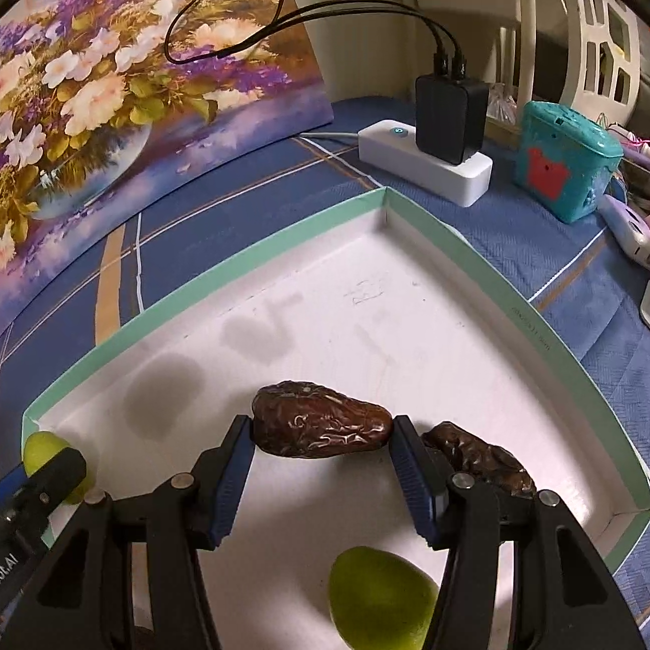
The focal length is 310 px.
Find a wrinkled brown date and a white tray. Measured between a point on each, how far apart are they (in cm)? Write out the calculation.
Wrinkled brown date: at (299, 418), depth ≈ 10.7 cm
White tray: at (366, 299), depth ≈ 16.3 cm
Offset across the image ≈ 6.0 cm
Depth offset = 16.3 - 10.7 = 5.6 cm
Straight-line distance = sqrt(offset across the image^2 + depth offset^2) = sqrt(6.0^2 + 5.6^2) = 8.2 cm
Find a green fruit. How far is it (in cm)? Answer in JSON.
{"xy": [383, 599], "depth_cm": 7.0}
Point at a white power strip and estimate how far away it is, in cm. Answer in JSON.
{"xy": [388, 147], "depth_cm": 21.1}
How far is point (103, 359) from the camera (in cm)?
15.2
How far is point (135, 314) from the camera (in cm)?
18.4
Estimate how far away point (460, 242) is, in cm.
13.7
